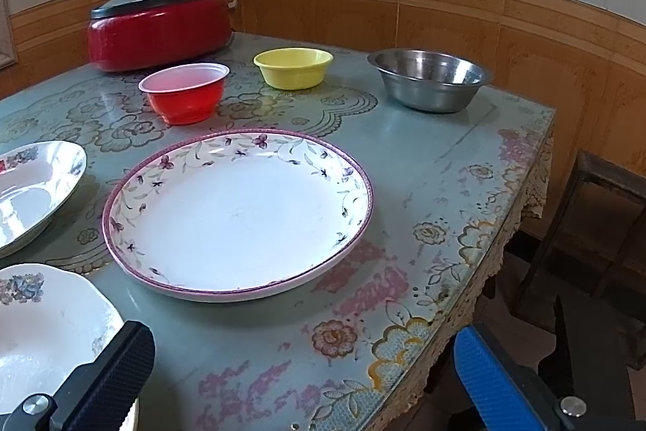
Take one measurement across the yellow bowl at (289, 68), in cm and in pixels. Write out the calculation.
Actual size: about 9.4 cm
Edges: (259, 68), (326, 68)
Size in the image = 326 - 259 = 67 px
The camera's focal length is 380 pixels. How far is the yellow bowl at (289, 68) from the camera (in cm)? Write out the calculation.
Distance from the camera = focal length * actual size / size in the image = 380 * 9.4 / 67 = 53.3 cm
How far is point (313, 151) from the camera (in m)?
0.349
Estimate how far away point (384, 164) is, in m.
0.374
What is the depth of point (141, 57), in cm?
64.9
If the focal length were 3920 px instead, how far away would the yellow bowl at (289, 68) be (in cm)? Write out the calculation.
Distance from the camera = focal length * actual size / size in the image = 3920 * 9.4 / 67 = 550.0 cm
